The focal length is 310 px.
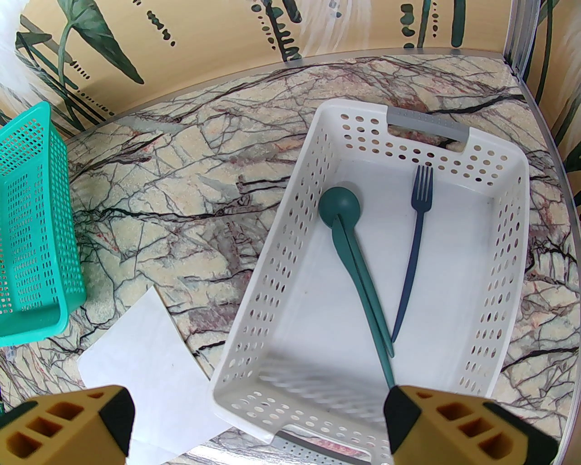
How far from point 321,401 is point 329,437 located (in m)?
0.06

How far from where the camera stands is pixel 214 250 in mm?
350

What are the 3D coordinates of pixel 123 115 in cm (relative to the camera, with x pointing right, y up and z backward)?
(-28.1, 24.1, -53.3)

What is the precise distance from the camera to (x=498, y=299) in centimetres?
19.0

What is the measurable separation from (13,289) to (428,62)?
0.80 m

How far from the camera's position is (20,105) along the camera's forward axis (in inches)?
18.29

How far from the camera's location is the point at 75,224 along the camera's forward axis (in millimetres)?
469

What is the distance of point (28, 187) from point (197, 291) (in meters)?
0.42

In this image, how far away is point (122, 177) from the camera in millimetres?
454

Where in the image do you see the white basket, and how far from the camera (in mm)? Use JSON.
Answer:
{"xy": [281, 254], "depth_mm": 260}

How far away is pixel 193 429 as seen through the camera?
289 mm

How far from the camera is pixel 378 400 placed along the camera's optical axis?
0.24m

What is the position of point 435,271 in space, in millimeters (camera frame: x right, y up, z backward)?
(167, -35, -258)

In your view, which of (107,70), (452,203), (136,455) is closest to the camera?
(452,203)

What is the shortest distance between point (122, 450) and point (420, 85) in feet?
1.47

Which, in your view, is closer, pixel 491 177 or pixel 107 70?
pixel 491 177

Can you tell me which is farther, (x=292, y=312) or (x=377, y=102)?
(x=377, y=102)

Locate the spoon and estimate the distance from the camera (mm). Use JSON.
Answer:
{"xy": [354, 264], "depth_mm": 285}

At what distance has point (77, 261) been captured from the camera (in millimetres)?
389
